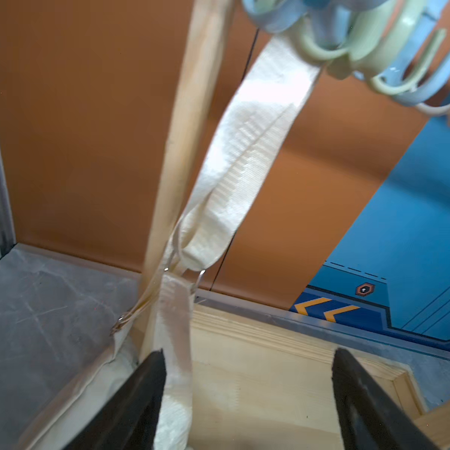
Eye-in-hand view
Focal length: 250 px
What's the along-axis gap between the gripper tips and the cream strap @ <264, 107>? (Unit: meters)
Approximately 0.101 meters
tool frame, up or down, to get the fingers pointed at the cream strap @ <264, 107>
Up
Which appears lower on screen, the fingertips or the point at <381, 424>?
The point at <381, 424>
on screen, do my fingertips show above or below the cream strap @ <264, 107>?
Below
